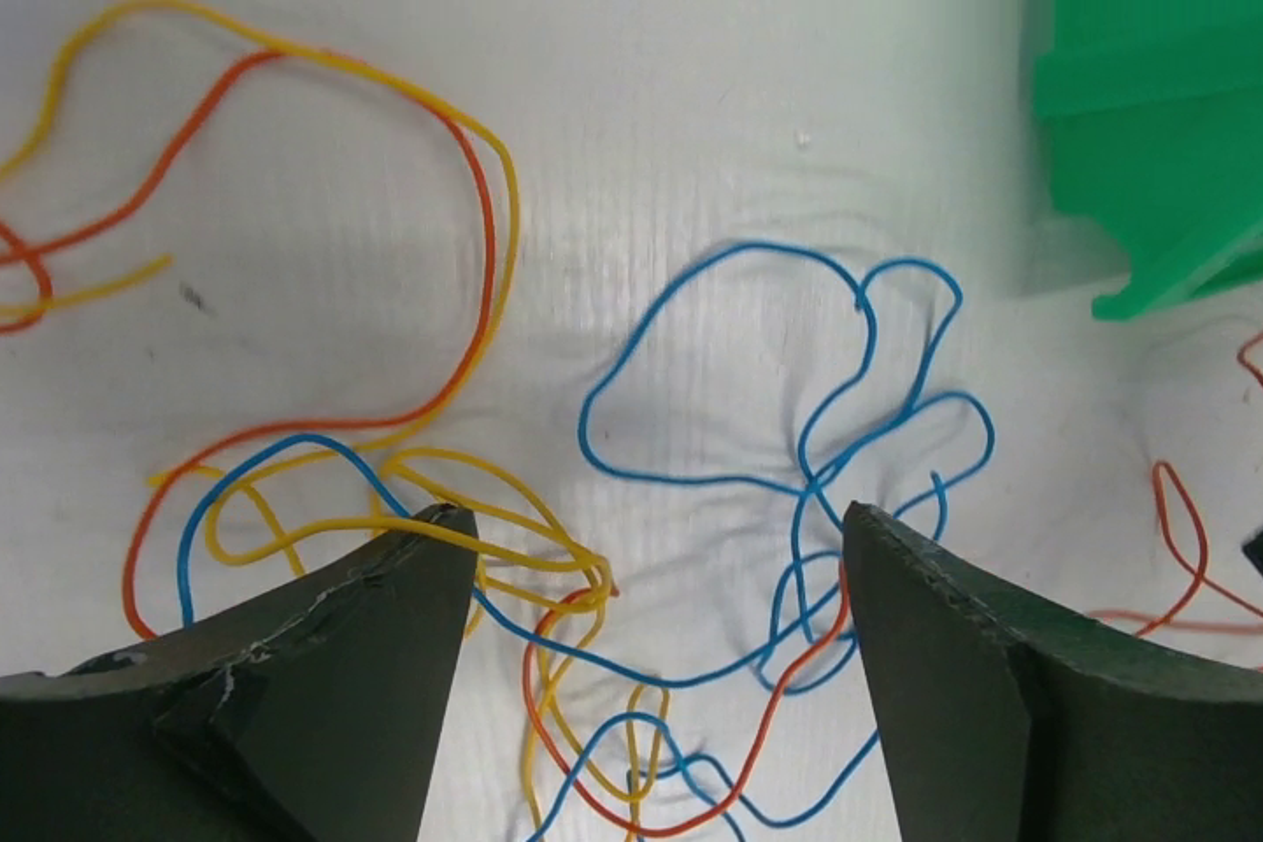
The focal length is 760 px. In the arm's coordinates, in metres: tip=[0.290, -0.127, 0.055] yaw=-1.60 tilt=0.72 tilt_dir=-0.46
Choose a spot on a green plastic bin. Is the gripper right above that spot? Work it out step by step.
Green plastic bin: at (1220, 100)
Where the gripper would land: (597, 462)
Gap right in the picture ≈ 0.117 m
Gap up in the picture ≈ 0.081 m
Picture right, in the arm's axes = (cos(yaw), sin(yaw)) = (cos(-1.60), sin(-1.60)) = (-0.029, -1.000)
Picture up, in the arm's axes = (-sin(yaw), cos(yaw)) = (1.000, -0.029)
Move = gap right × picture right + gap up × picture up = 0.117 × (-0.029, -1.000) + 0.081 × (1.000, -0.029) = (0.078, -0.119) m
Goal = tip + move = (0.290, -0.127) + (0.078, -0.119) = (0.368, -0.246) m
Distance to move = √(0.078² + (-0.119)²) = 0.142 m
Lined up (within 0.02 m)? 0.142 ≥ 0.02, so no
